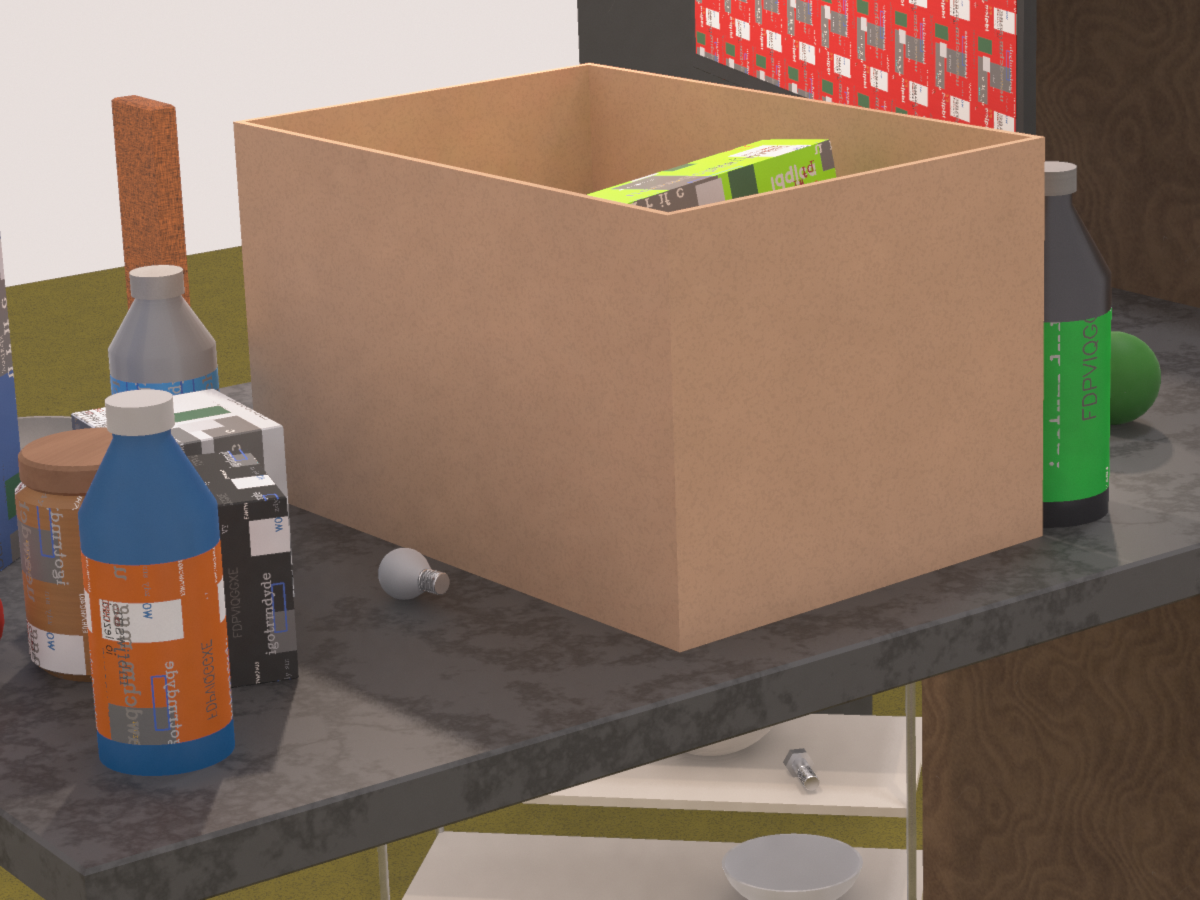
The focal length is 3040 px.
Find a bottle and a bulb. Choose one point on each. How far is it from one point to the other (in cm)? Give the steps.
Bottle: pixel (154, 599), depth ~ 134.8 cm
Bulb: pixel (410, 575), depth ~ 157.7 cm
Difference across the image ~ 9.9 cm
Depth difference = 157.7 - 134.8 = 22.9 cm
Total distance = sqrt(difference across the image**2 + depth difference**2) = sqrt(9.9**2 + 22.9**2) = 24.9 cm
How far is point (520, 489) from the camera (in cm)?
158.0
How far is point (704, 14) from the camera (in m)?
2.250
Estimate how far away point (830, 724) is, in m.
3.125
